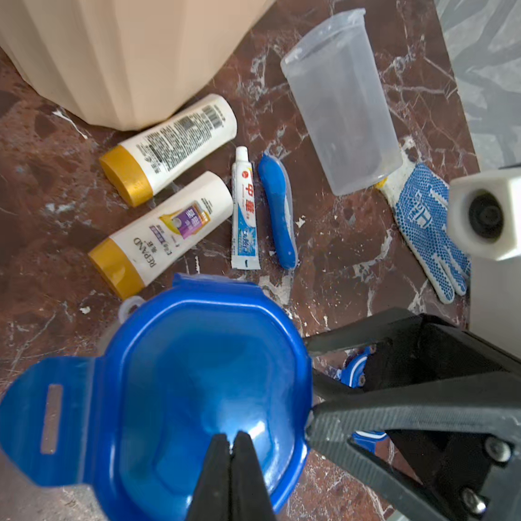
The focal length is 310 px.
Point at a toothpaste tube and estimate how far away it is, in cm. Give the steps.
Location: (243, 259)
Edges: (236, 147), (245, 269)
Size in the image = sqrt((245 - 236)**2 + (269 - 147)**2) = 122 px
Actual size ~ 10.7 cm
Depth = focal length * actual size / size in the image = 310 * 10.7 / 122 = 27.2 cm
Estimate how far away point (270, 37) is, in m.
0.340
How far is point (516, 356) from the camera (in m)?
0.136
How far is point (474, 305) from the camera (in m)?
0.149
